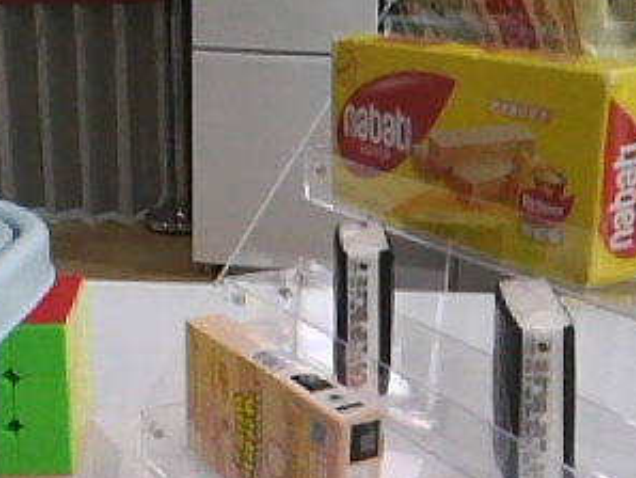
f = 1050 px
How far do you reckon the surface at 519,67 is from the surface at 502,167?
about 4.6 centimetres
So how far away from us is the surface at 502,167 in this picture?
about 48.7 centimetres
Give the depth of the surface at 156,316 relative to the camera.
about 83.5 centimetres
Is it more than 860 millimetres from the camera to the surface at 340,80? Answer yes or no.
no
